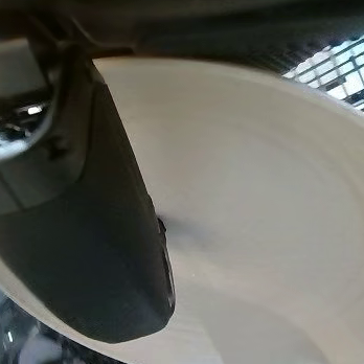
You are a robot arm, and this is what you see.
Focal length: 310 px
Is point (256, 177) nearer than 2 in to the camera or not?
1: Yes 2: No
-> 2
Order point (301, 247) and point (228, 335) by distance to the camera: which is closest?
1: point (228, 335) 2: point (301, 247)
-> 2
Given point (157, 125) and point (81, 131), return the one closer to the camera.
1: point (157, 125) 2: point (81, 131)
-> 2
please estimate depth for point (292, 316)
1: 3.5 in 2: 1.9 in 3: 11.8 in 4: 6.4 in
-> 4
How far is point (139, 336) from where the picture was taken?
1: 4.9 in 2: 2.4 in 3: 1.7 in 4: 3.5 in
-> 4
